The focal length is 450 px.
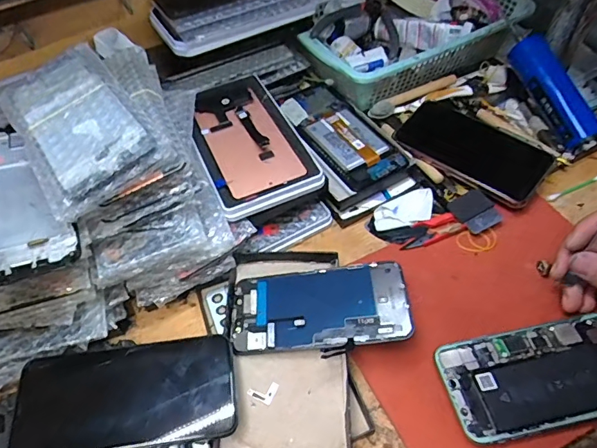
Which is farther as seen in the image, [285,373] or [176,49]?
[176,49]

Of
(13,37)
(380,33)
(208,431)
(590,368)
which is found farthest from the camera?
(380,33)

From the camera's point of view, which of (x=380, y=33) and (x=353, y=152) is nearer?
(x=353, y=152)

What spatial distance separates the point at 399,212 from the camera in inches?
17.95

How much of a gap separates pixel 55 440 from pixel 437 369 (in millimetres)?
284

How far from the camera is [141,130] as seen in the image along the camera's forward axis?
31.2cm

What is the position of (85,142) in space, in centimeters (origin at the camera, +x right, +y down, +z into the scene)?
(-15.3, -5.9, 31.6)

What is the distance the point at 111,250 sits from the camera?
34.6 centimetres

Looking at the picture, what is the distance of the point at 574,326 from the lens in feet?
1.24

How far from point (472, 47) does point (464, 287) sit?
0.29 m

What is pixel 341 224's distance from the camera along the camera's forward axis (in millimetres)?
467

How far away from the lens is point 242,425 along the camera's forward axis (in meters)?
0.34

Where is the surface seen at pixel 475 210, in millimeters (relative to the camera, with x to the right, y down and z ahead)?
(171, -13, 449)

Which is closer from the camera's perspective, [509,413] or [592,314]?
[509,413]

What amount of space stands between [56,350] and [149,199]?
137 millimetres

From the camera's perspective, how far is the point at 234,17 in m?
0.46

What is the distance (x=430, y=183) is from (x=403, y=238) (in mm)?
74

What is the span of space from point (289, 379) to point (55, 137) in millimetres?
257

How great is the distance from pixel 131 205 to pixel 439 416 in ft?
0.93

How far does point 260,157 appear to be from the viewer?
0.43 meters

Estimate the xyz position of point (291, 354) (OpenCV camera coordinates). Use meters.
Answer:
(-0.007, 0.106, 0.367)

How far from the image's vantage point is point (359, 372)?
37.3 centimetres

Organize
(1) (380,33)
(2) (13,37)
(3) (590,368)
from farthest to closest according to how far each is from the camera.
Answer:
(1) (380,33) > (2) (13,37) > (3) (590,368)
